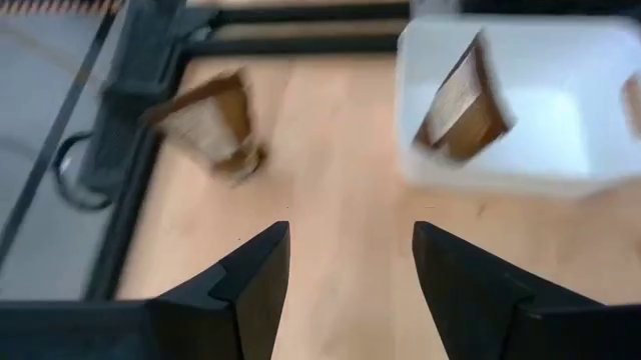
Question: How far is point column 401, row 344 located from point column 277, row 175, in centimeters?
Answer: 19.0

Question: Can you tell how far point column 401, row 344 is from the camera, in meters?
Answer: 0.260

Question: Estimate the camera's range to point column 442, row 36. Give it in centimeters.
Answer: 29.5

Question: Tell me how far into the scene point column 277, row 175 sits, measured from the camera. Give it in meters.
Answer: 0.332

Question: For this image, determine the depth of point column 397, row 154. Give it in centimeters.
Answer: 32.8

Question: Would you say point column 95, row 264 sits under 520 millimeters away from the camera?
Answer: yes

